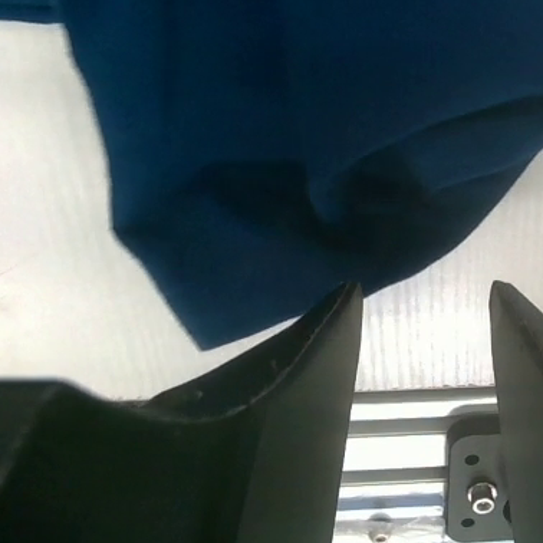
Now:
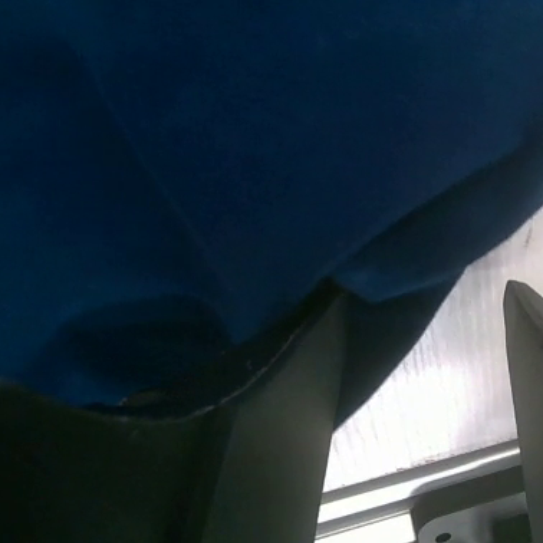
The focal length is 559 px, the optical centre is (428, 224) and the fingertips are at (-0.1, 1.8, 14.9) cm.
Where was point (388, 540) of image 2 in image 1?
[424, 458]
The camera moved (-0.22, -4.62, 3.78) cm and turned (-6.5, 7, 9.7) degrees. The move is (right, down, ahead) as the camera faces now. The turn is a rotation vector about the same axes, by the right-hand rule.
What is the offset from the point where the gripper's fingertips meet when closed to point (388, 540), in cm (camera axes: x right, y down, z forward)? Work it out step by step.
In image 1: (424, 458)
Lens distortion: small
Without the rotation = (424, 458) rotated by (6.5, -7, -9.7) degrees = (390, 391)
Disparity in y = 391 - 540 = -149 px
Pixels from centre = 391 - 224 = 167 px
Depth = (focal length * move down - pixels from centre * move ahead) / disparity = (559 * (-4.62) - 167 * 3.78) / (-149) = (-2582.58 - 631.26) / (-149) = -3213.84 / (-149) = 21.6 cm
Right of the camera: about -1.6 cm
Down from the camera: about 12.5 cm
Offset = (right, down, depth) - fingertips = (-1.6, 12.5, 21.6) - (-0.1, 1.8, 14.9) = (-1.5, 10.7, 6.7) cm
Between the fingers? no
